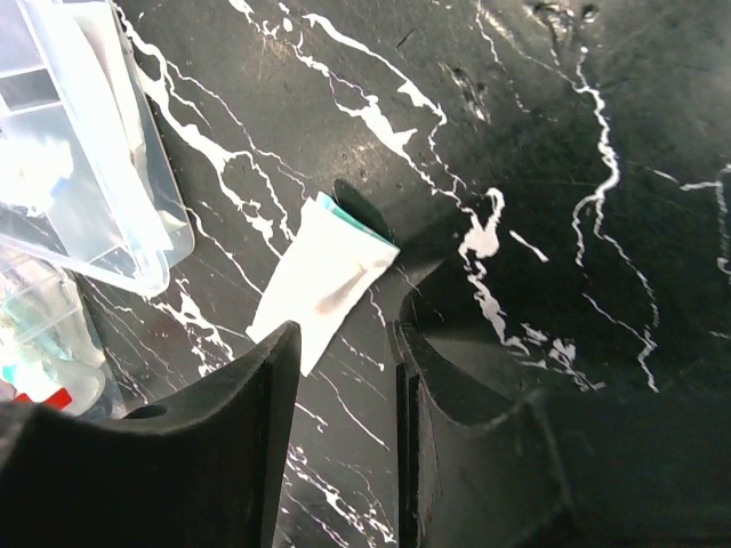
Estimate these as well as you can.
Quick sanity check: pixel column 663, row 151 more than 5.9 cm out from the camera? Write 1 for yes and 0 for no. 1
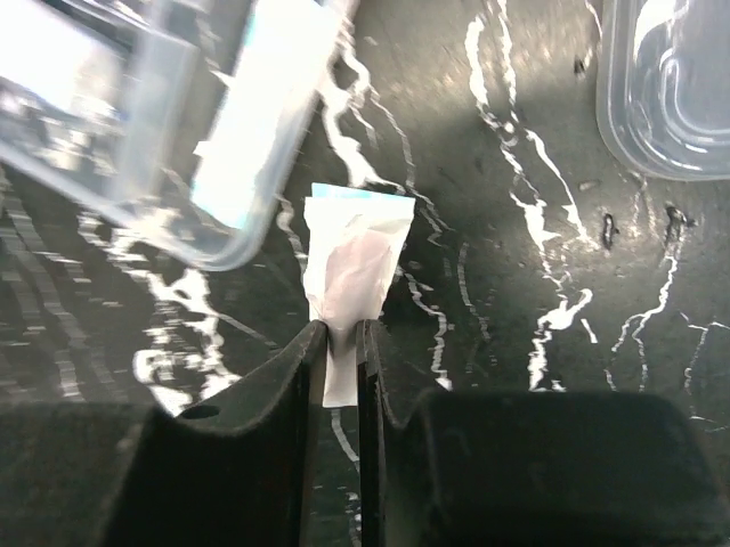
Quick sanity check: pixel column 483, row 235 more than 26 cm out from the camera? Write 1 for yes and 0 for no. 0
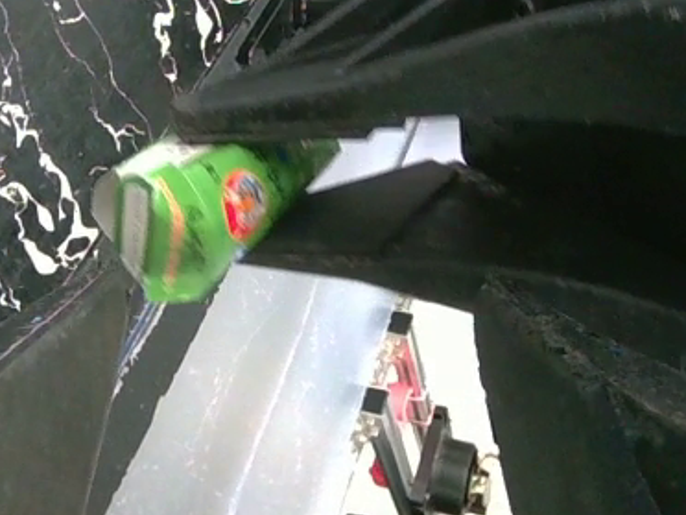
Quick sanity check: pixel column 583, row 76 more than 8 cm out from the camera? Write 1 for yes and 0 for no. 1
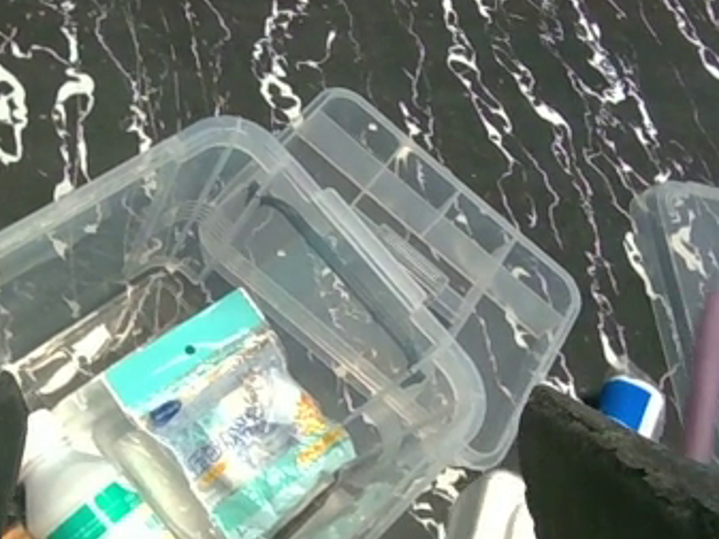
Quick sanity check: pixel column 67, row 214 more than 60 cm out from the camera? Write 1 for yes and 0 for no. 0
